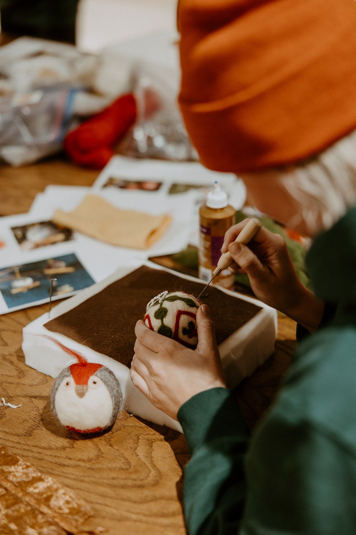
Find which of the white foam block and the glue bottle lies farther from the camera.
glue bottle
Determine whether the clear plastic bag at (157, 120) or the felted ball ornament at (85, 395) is closer to the camera.
felted ball ornament
Which one is deeper in the image, the brown felt mat or the point at (323, 30)?
brown felt mat
The point at (37, 100) is how far from the camera? Answer in centimeters. Number only.
149.9
What's the z-distance of the point at (203, 415) from the camera? Answer in centimeters. Number only.
76.8
From the camera, how far is the point at (128, 328)? Answer in centimeters. Number only.
91.5
The white foam block at (135, 403) to the brown felt mat at (129, 307), how far? Answer in centimeters. Number only.
14.0
